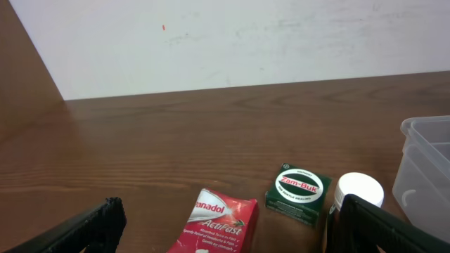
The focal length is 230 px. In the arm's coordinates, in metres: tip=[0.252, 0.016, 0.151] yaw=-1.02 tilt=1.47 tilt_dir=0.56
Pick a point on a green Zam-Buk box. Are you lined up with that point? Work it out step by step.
Green Zam-Buk box: at (296, 194)
Going straight down, the gripper lands: below the image
Error right in the image: about 0.071 m
Error up in the image: about 0.122 m
Image right, in the arm's axes = (cos(yaw), sin(yaw)) = (cos(-1.02), sin(-1.02)) = (0.523, -0.852)
Image up, in the arm's axes = (-sin(yaw), cos(yaw)) = (0.852, 0.523)
Move = error right * image right + error up * image up = 0.071 * (0.523, -0.852) + 0.122 * (0.852, 0.523) = (0.141, 0.003) m
Goal = tip + move = (0.252, 0.016) + (0.141, 0.003) = (0.393, 0.019) m
Distance to move = sqrt(0.141^2 + 0.003^2) = 0.141 m
Lined up (within 0.02 m)? 0.141 >= 0.02, so no
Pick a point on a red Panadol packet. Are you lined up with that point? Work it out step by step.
Red Panadol packet: at (219, 228)
Going straight down, the gripper lands: below the image
Error right in the image: about -0.017 m
Error up in the image: about 0.077 m
Image right, in the arm's axes = (cos(yaw), sin(yaw)) = (cos(-1.02), sin(-1.02)) = (0.523, -0.852)
Image up, in the arm's axes = (-sin(yaw), cos(yaw)) = (0.852, 0.523)
Move = error right * image right + error up * image up = -0.017 * (0.523, -0.852) + 0.077 * (0.852, 0.523) = (0.057, 0.055) m
Goal = tip + move = (0.252, 0.016) + (0.057, 0.055) = (0.309, 0.071) m
Distance to move = sqrt(0.057^2 + 0.055^2) = 0.079 m
Lined up (within 0.02 m)? 0.079 >= 0.02, so no
